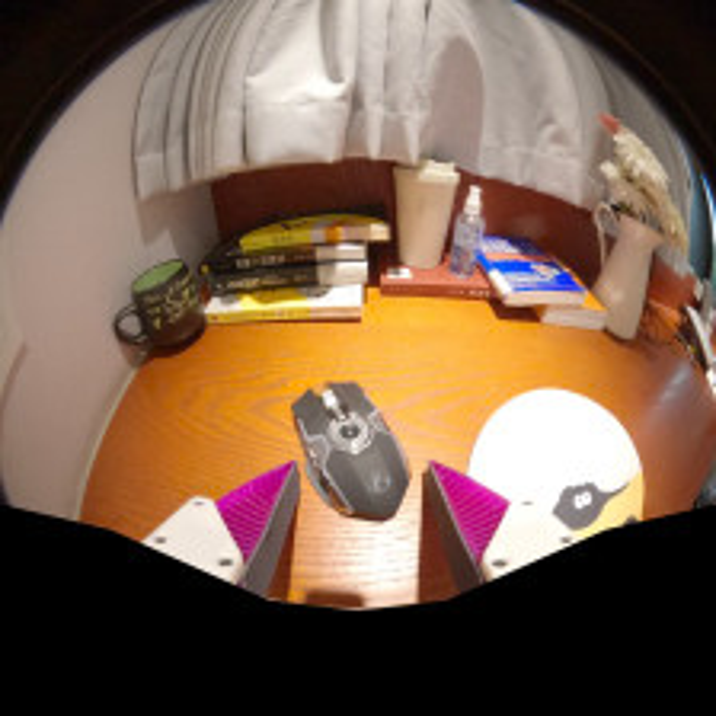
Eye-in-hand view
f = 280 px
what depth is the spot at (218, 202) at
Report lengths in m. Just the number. 0.434
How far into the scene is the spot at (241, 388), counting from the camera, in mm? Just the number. 267
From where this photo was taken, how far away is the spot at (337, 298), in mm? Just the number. 335
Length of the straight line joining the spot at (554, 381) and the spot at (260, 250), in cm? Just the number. 41.0
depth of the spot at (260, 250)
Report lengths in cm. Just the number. 35.1
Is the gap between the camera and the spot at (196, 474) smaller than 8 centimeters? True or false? False.
